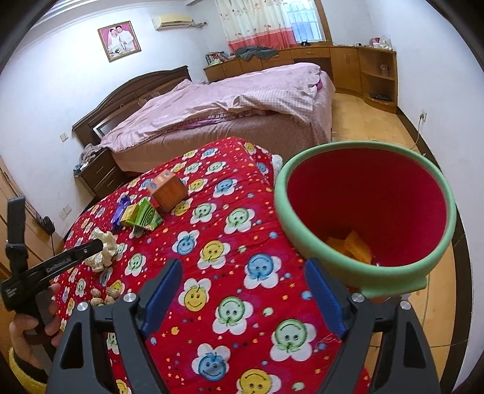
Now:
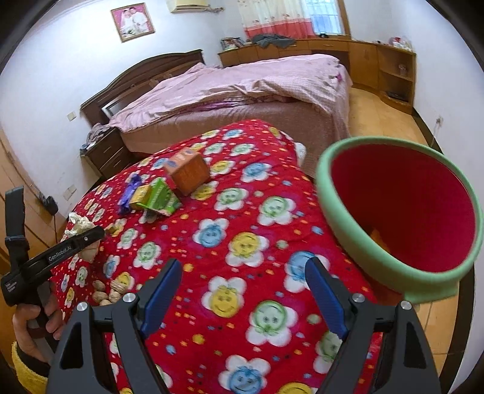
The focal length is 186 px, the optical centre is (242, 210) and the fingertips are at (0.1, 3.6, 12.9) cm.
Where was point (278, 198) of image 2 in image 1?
[241, 209]
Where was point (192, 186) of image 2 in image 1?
[171, 203]
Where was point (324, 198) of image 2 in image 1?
[278, 207]
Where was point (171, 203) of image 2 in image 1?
[154, 219]
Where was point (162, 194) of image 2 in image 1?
[147, 212]
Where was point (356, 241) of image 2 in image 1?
[304, 242]
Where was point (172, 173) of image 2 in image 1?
[153, 193]
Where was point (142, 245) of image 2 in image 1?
[131, 256]
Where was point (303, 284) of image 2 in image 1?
[259, 281]
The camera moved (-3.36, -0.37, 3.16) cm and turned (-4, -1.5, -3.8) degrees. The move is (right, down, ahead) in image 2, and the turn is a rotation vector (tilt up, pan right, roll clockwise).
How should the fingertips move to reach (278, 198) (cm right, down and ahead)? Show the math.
Match in image 1: (241, 209)
Lens distortion: small
Without the rotation = (241, 209) rotated by (4, 1.5, 3.8) degrees = (246, 196)
Disparity in x = 246 - 278 = -32 px
Pixels from centre = 246 - 242 = 4 px
Depth = (focal length × move right - pixels from centre × move ahead) / disparity = (186 × (-3.36) - 4 × 3.16) / (-32) = (-624.96 - 12.64) / (-32) = -637.6 / (-32) = 19.9 cm
Right of the camera = (x - centre x) × depth / focal length = (278 - 242) × 19.9 / 186 = 3.9 cm
Down from the camera = (y - centre y) × depth / focal length = (198 - 210) × 19.9 / 186 = -1.3 cm
From the fingertips = (right, down, depth) - fingertips = (3.9, -1.3, 19.9) - (0.1, 3.6, 12.9) = (3.8, -4.9, 7.0) cm
Would the fingertips close on that exact spot? no
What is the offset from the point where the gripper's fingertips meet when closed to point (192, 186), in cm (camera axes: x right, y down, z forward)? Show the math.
Match in image 1: (171, 203)
Lens distortion: too large to triangulate
Estimated depth ≈ 24.9 cm
Right of the camera ≈ -6.9 cm
Down from the camera ≈ -3.4 cm
From the fingertips = (right, down, depth) - fingertips = (-6.9, -3.4, 24.9) - (0.1, 3.6, 12.9) = (-7.0, -7.0, 12.0) cm
Would the fingertips close on that exact spot? no
